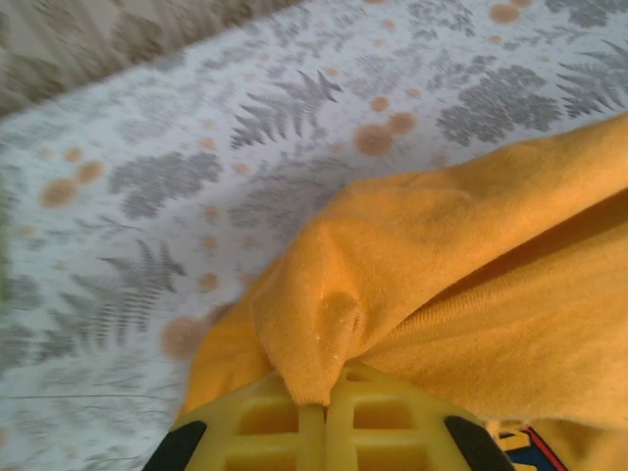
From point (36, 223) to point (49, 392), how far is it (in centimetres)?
18.7

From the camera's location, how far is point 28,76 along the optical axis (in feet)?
1.59

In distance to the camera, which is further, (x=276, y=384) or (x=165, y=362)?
(x=165, y=362)

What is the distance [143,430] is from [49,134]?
0.38 m

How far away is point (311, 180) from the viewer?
0.42m

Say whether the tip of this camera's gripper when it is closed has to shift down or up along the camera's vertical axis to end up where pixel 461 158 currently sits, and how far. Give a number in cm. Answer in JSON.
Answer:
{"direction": "up", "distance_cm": 12.0}

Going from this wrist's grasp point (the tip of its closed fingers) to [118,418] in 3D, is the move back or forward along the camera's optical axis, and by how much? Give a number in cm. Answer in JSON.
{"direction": "forward", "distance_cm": 23.2}

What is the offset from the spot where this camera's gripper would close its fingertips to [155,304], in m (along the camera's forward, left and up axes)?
(0.275, 0.158, -0.032)

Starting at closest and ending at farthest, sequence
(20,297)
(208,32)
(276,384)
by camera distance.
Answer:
(276,384)
(20,297)
(208,32)

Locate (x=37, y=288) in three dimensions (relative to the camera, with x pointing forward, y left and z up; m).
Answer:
(0.384, 0.284, -0.054)

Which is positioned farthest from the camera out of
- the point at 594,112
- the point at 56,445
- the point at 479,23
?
the point at 479,23

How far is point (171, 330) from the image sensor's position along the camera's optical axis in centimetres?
35.6

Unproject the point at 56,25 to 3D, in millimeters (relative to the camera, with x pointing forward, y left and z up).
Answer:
(455, 314, 254)

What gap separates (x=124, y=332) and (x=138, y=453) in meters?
0.11

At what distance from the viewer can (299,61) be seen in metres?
0.50

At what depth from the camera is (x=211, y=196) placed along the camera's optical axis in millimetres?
418

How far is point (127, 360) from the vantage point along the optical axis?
0.35 m

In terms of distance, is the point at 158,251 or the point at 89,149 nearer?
the point at 158,251

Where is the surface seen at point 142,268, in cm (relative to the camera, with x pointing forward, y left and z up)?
(38.6, 17.7, -3.3)

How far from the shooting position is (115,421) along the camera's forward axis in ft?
1.07

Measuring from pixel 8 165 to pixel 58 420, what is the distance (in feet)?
1.03

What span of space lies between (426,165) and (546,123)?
0.497 feet

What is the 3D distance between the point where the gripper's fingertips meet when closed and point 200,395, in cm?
24.0

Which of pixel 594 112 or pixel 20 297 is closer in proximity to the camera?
pixel 20 297

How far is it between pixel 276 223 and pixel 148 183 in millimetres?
159

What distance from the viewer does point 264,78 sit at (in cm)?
49.3

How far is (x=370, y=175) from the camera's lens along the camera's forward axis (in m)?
0.42
